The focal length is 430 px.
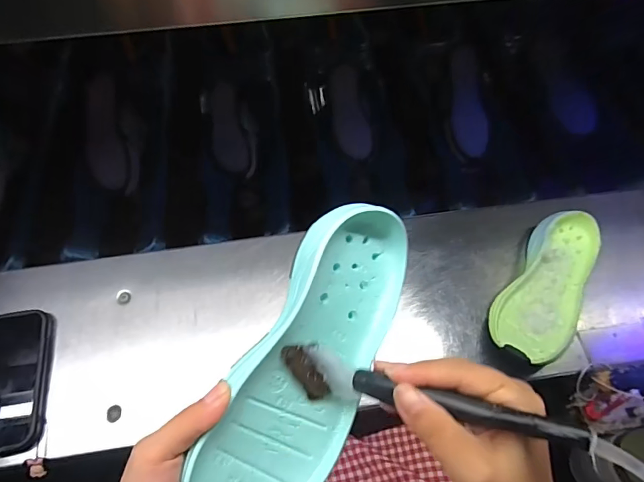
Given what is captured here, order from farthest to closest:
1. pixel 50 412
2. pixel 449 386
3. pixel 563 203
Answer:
pixel 563 203, pixel 50 412, pixel 449 386

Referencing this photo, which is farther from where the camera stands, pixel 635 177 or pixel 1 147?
pixel 635 177

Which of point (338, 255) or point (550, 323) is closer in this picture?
point (338, 255)

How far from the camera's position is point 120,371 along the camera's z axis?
19.82 inches

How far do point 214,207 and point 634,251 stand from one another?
0.60m

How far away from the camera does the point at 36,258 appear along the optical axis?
0.61 metres

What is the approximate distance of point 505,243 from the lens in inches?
23.31

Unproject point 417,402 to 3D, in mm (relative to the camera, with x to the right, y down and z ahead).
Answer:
(51, 86, 229)

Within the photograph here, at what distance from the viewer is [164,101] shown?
70.5 centimetres

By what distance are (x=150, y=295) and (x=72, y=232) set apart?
0.18 m

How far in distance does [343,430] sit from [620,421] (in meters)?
0.45

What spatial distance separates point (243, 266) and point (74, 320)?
21.4cm

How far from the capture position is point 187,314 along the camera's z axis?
53.8cm

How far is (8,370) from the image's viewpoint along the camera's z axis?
1.584 ft

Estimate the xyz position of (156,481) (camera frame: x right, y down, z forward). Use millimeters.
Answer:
(-86, 125, 223)

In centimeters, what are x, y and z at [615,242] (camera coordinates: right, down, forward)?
(40.3, 0.2, 59.3)

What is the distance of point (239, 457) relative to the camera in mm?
257

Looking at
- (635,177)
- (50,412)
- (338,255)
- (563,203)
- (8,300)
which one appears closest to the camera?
(338,255)

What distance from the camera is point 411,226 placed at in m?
0.62

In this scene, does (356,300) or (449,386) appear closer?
(449,386)

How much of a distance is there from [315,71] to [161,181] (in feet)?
1.21

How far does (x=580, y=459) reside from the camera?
57.2 centimetres

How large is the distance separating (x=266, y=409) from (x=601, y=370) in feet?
1.43
